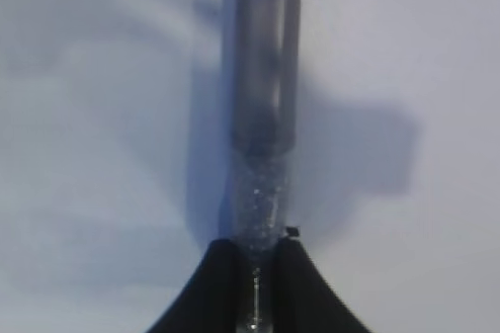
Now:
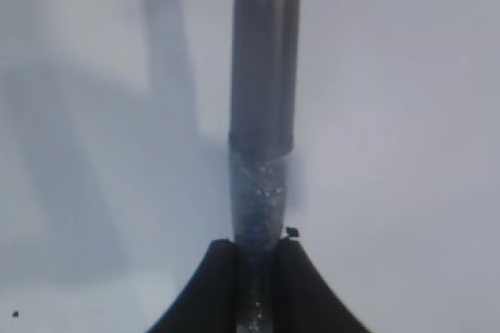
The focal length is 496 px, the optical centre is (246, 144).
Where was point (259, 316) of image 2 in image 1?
moved
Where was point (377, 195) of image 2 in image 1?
[366, 273]
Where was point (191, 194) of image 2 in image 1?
[111, 278]
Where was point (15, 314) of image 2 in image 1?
out of view
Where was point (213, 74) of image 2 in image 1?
[136, 124]
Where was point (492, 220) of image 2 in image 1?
out of view
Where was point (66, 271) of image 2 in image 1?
out of view
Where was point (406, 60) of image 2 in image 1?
[432, 104]
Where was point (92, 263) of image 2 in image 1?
out of view
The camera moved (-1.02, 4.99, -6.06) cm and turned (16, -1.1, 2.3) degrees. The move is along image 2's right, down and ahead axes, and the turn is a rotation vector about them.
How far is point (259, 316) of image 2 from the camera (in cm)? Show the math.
Match in image 1: it moved, so can't triangulate
Depth ≈ 11.5 cm
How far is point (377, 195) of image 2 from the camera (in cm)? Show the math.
Match in image 1: (366, 273)
Lens distortion: small
Corrected for the turn = (366, 273) rotated by (-16, 1.1, -2.3) degrees = (400, 432)
Disparity in y = 432 - 195 = 237 px
Pixels from centre = 432 - 144 = 288 px
Depth = (focal length · move down - pixels from centre · move ahead) / disparity = (496 · 4.99 - 288 · (-6.06)) / 237 = (2475.04 - (-1745.28)) / 237 = 4220.32 / 237 = 17.8 cm
